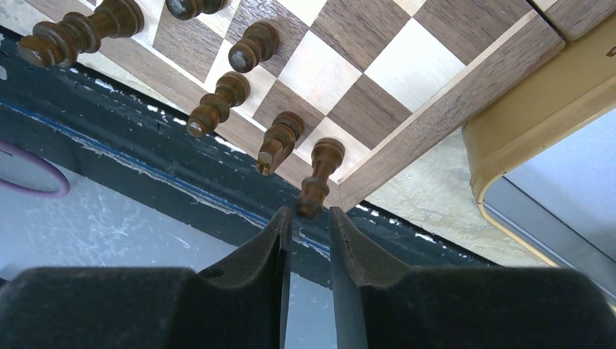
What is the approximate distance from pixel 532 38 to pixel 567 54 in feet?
0.061

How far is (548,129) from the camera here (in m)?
0.114

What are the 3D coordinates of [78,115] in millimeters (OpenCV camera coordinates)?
(-181, -49, 240)

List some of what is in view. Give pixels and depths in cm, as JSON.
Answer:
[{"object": "board", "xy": [450, 109], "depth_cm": 14.4}]

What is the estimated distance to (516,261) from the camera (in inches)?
9.08

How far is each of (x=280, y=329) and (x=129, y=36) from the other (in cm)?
15.0

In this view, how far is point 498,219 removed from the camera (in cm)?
14.2

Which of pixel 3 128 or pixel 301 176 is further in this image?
pixel 3 128

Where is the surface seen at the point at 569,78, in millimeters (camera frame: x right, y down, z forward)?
(97, -38, 118)

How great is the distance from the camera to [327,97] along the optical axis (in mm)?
155

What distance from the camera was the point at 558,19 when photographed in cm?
11.2

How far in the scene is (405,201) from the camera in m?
0.219

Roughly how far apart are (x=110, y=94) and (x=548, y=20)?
0.819 ft

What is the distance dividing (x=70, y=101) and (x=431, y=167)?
0.262 meters

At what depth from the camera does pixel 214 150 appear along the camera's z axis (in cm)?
22.8

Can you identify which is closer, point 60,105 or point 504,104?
point 504,104

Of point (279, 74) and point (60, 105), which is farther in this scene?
point (60, 105)

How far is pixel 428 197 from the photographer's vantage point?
212 millimetres
